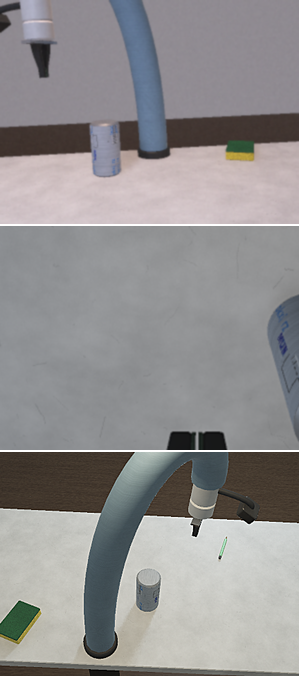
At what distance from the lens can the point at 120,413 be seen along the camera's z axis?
433 millimetres

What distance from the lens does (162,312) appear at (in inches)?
14.74

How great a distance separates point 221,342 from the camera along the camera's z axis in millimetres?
384

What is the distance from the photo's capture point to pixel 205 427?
434 millimetres

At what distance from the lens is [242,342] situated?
38.2 centimetres

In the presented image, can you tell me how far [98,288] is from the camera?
0.369 meters

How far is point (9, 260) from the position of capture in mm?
363

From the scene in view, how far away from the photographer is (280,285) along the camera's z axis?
353mm
